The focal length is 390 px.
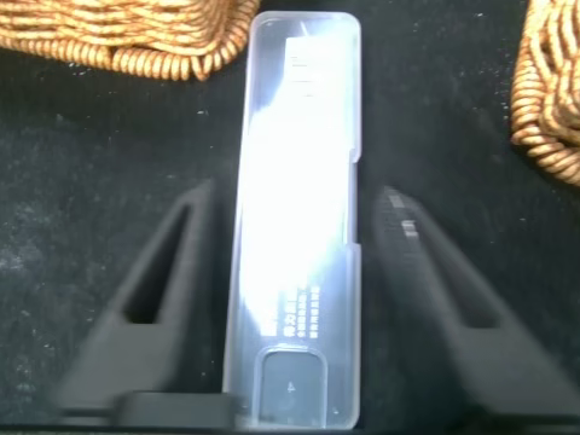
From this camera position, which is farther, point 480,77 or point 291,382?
point 480,77

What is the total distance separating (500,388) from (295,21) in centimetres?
11.7

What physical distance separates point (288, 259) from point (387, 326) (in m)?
0.036

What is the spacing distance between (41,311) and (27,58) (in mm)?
89

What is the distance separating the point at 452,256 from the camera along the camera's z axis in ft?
0.326

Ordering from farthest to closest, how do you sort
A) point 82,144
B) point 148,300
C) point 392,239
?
point 82,144, point 392,239, point 148,300

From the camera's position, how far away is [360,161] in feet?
0.423

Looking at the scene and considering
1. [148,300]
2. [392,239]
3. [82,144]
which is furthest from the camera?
[82,144]

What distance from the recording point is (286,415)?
0.104 metres

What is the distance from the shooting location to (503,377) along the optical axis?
7.3cm

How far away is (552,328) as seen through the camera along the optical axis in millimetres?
120

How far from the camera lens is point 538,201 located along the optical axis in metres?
0.129

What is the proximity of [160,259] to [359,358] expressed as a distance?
6.0cm

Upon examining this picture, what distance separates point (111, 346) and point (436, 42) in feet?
0.455

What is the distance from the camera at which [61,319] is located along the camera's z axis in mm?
113

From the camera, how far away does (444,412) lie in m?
0.080

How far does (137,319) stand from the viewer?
7.7cm

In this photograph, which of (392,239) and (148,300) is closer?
(148,300)

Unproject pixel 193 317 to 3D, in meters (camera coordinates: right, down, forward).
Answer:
(-0.020, 0.020, 0.079)

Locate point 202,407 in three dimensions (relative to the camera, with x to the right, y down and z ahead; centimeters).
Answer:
(-1.4, 3.0, 6.0)

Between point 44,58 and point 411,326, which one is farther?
point 44,58

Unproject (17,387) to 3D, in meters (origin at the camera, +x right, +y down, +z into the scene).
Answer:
(-0.080, 0.050, 0.108)

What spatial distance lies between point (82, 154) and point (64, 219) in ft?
0.074
